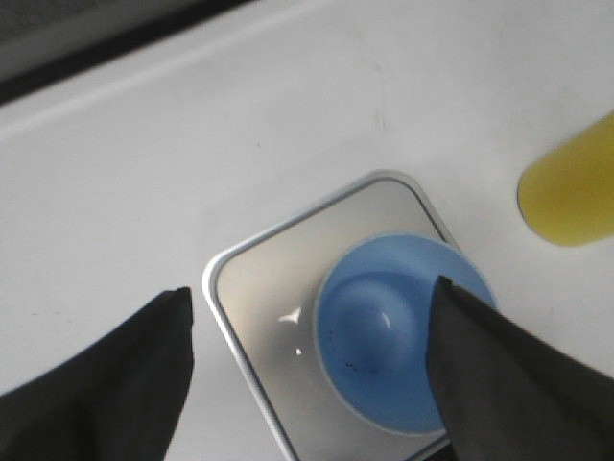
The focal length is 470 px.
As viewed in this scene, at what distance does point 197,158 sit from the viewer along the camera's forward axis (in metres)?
0.313

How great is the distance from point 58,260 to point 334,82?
0.706 ft

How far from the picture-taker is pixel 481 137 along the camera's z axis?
0.329 m

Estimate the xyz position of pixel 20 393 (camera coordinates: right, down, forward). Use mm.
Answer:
(-42, 27, 69)

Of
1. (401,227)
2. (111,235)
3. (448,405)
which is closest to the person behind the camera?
(448,405)

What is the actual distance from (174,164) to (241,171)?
44 mm

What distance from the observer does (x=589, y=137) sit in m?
0.247

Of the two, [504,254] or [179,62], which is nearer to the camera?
[504,254]

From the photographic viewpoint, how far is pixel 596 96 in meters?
0.345

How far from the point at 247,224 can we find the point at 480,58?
0.208m

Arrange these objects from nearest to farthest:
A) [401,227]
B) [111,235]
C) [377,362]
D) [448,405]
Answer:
[448,405], [377,362], [401,227], [111,235]

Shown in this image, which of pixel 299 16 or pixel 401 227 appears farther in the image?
pixel 299 16

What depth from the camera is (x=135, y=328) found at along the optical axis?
0.090 meters

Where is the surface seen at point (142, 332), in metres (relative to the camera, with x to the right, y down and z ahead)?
(-0.031, 0.023, 0.089)

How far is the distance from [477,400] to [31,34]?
0.985 feet

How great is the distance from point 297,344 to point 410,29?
0.238 metres

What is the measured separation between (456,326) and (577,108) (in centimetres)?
30.8

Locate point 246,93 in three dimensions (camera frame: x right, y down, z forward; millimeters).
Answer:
(-43, -80, 327)

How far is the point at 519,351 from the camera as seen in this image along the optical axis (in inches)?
3.17

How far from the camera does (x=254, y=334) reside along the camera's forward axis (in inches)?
10.08

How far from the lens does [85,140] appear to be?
12.25 inches

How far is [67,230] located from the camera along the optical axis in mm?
297

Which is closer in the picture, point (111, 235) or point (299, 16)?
point (111, 235)
